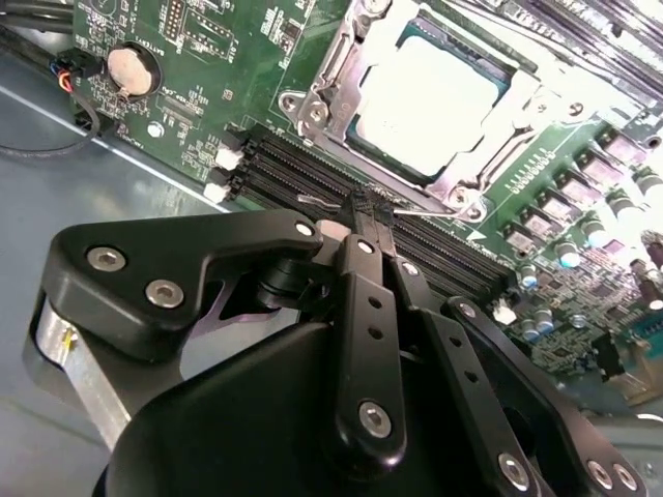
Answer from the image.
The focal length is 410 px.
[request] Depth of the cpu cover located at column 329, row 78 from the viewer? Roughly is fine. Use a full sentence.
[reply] The cpu cover located at column 329, row 78 sits 6 inches from the camera.
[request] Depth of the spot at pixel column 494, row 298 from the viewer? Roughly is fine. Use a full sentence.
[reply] The spot at pixel column 494, row 298 sits 8 inches from the camera.
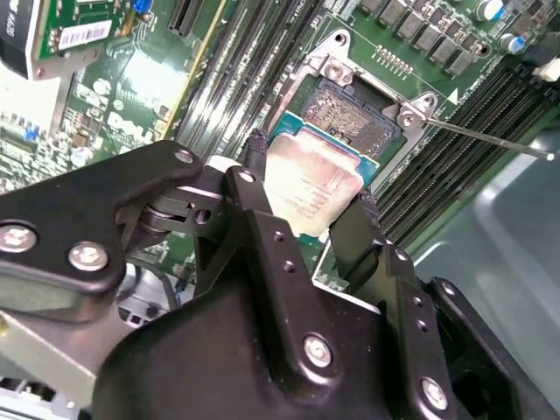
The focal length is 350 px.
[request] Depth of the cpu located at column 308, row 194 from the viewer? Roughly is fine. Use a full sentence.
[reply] The cpu located at column 308, row 194 sits 6 inches from the camera.
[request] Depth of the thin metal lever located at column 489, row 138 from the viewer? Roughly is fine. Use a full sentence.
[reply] The thin metal lever located at column 489, row 138 sits 5 inches from the camera.
